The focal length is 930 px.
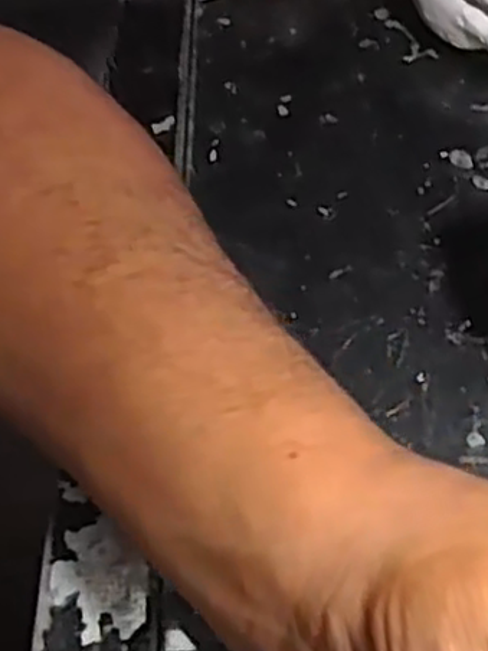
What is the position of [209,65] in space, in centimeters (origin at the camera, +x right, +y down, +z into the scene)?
(-1.4, -10.4, 36.4)

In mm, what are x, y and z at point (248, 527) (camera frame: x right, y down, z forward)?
(1, 38, 181)

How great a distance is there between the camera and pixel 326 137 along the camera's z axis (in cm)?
33.8

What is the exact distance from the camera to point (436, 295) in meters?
0.30

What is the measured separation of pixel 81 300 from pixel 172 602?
9.0 cm

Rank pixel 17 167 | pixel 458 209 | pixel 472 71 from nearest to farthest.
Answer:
pixel 17 167 → pixel 458 209 → pixel 472 71

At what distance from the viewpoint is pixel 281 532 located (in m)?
0.17

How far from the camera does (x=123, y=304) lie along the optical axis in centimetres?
21.4

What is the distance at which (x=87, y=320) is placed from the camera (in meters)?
0.22

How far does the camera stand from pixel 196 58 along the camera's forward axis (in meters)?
0.37

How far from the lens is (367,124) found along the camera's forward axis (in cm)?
33.9

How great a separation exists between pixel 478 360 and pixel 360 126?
0.345 ft

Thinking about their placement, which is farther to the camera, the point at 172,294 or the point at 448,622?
the point at 172,294

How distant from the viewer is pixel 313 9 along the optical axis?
379mm

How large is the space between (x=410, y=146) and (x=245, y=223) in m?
0.07

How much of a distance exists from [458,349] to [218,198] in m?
0.10

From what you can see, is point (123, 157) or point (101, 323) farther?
point (123, 157)

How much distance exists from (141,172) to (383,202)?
9.8 cm

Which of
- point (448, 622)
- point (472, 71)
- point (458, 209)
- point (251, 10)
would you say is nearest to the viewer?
point (448, 622)

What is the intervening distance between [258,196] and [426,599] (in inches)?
7.85

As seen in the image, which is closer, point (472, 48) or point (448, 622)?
point (448, 622)

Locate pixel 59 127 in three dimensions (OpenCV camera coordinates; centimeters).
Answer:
(-5.2, -5.6, 26.2)

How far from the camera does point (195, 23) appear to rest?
37.6 cm
